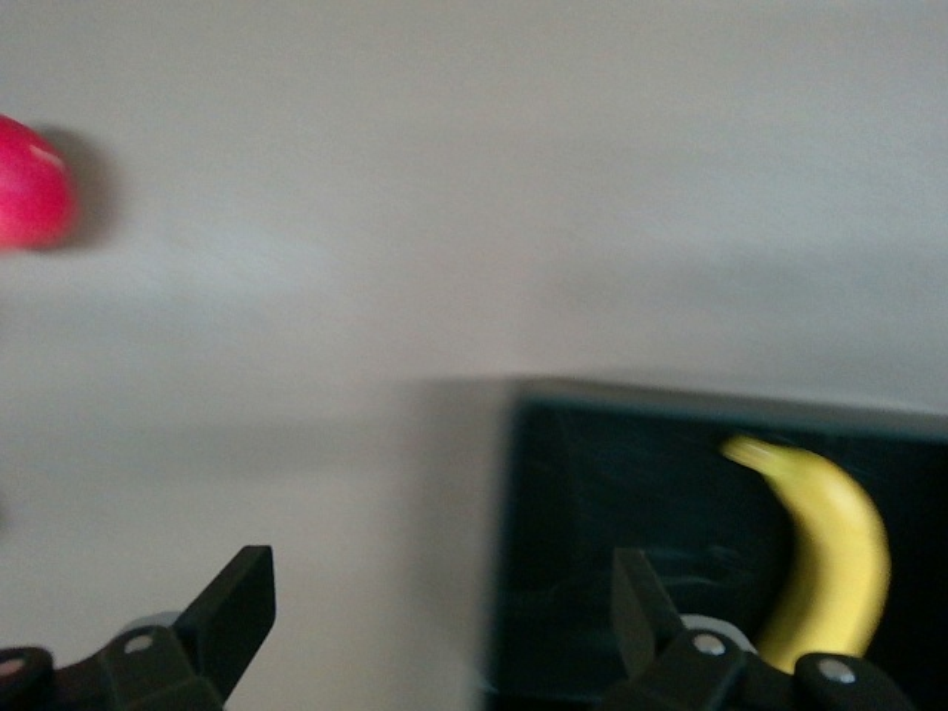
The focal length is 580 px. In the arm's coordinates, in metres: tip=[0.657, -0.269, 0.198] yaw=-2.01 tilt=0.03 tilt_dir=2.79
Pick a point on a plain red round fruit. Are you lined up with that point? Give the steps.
Plain red round fruit: at (37, 200)
Spot straight below the gripper: (461, 422)
Gap right in the image ≈ -0.213 m
Gap up in the image ≈ 0.134 m
Image right, in the arm's axes = (cos(yaw), sin(yaw)) = (cos(-2.01), sin(-2.01)) = (-0.425, -0.905)
Image up, in the arm's axes = (-sin(yaw), cos(yaw)) = (0.905, -0.425)
Move = gap right * image right + gap up * image up = -0.213 * (-0.425, -0.905) + 0.134 * (0.905, -0.425) = (0.212, 0.136) m
Target = tip + move = (0.657, -0.269) + (0.212, 0.136) = (0.869, -0.133) m
Distance to move = sqrt(0.212^2 + 0.136^2) = 0.252 m
Lined up (within 0.02 m)? 0.252 >= 0.02, so no
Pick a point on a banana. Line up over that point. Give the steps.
Banana: at (831, 603)
Spot straight below the gripper: (461, 422)
Gap right in the image ≈ 0.221 m
Gap up in the image ≈ -0.109 m
Image right, in the arm's axes = (cos(yaw), sin(yaw)) = (cos(-2.01), sin(-2.01)) = (-0.425, -0.905)
Image up, in the arm's axes = (-sin(yaw), cos(yaw)) = (0.905, -0.425)
Move = gap right * image right + gap up * image up = 0.221 * (-0.425, -0.905) + (-0.109) * (0.905, -0.425) = (-0.193, -0.154) m
Target = tip + move = (0.657, -0.269) + (-0.193, -0.154) = (0.464, -0.423) m
Distance to move = sqrt((-0.193)^2 + (-0.154)^2) = 0.247 m
Lined up before moving (within 0.02 m)? 0.247 >= 0.02, so no
